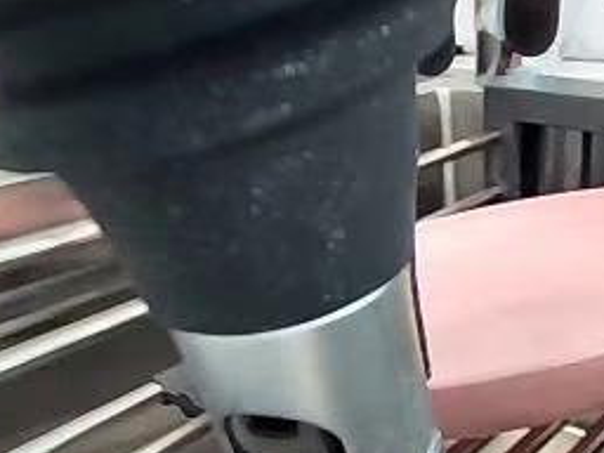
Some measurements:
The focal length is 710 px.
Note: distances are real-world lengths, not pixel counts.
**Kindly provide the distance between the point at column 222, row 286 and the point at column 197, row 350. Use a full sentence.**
The real-world distance between the point at column 222, row 286 and the point at column 197, row 350 is approximately 0.9 centimetres.

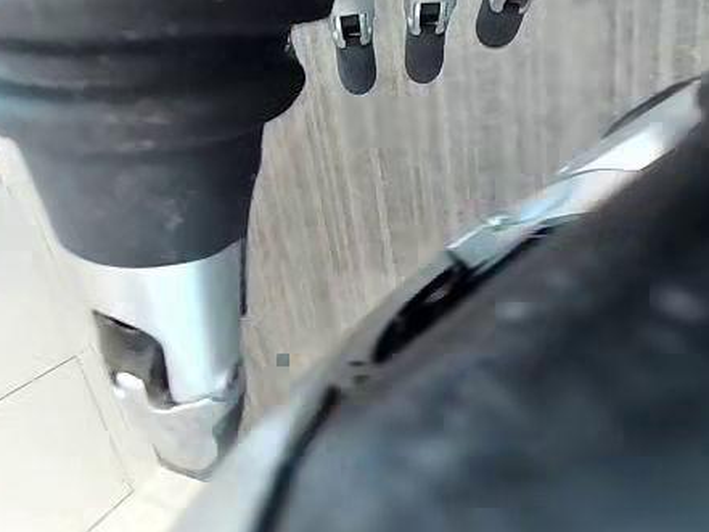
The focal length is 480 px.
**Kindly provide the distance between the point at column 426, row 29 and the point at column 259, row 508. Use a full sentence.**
The real-world distance between the point at column 426, row 29 and the point at column 259, row 508 is approximately 16.5 centimetres.

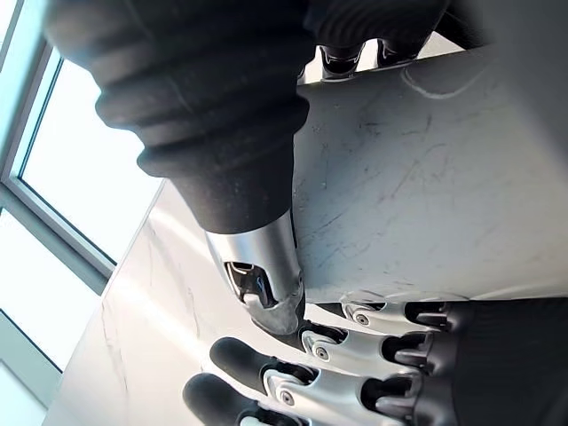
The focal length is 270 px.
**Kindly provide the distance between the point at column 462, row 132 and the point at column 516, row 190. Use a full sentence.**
The real-world distance between the point at column 462, row 132 and the point at column 516, row 190 is approximately 2.1 centimetres.

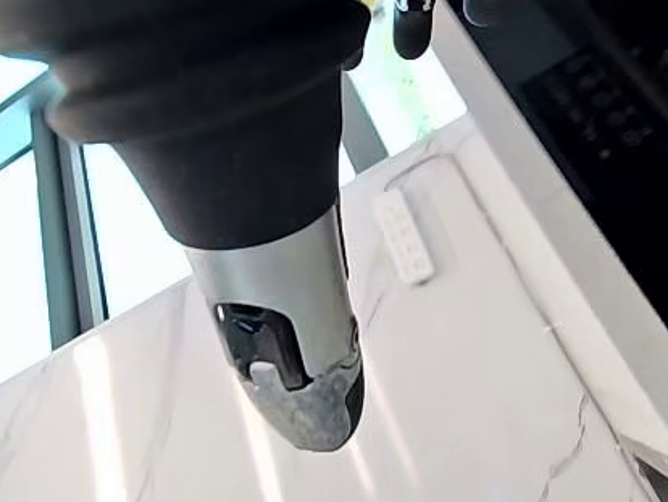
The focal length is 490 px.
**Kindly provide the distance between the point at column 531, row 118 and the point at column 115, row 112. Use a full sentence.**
The real-world distance between the point at column 531, row 118 and the point at column 115, row 112 is approximately 63.3 centimetres.

